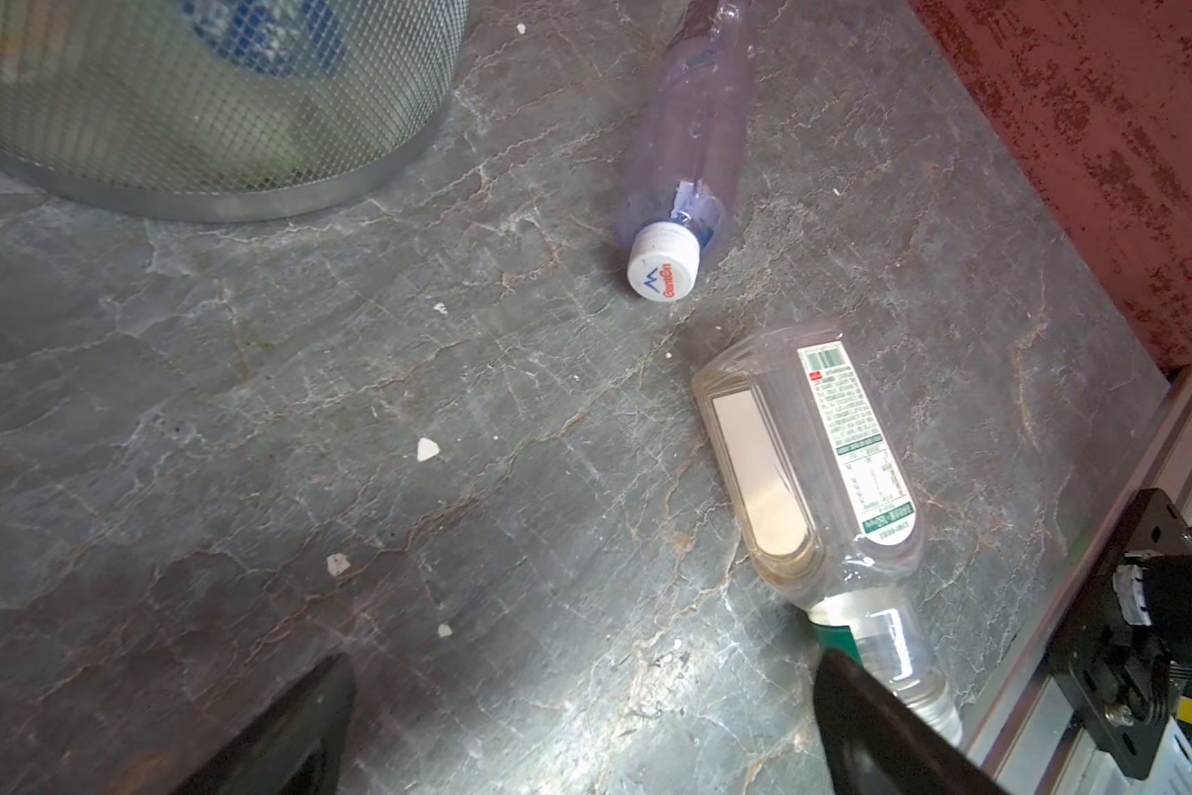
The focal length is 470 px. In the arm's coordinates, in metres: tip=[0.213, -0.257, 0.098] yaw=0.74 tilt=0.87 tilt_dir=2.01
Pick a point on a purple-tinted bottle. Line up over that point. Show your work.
Purple-tinted bottle: pixel (674, 221)
Where the gripper would land: (498, 644)
Offset right in the image ≈ 0.062 m
Offset up in the image ≈ 0.163 m
Image right, in the arm's axes = (cos(yaw), sin(yaw)) = (cos(0.74), sin(0.74)) = (0.738, 0.674)
Image up, in the arm's axes = (-sin(yaw), cos(yaw)) = (-0.674, 0.738)
Move = offset right × image right + offset up × image up = 0.062 × (0.738, 0.674) + 0.163 × (-0.674, 0.738) = (-0.064, 0.162) m
Goal = tip + move = (0.213, -0.257) + (-0.064, 0.162) = (0.149, -0.095) m
Distance to move = √((-0.064)² + 0.162²) = 0.174 m
Lined up to begin with (within 0.02 m)? 0.174 ≥ 0.02, so no
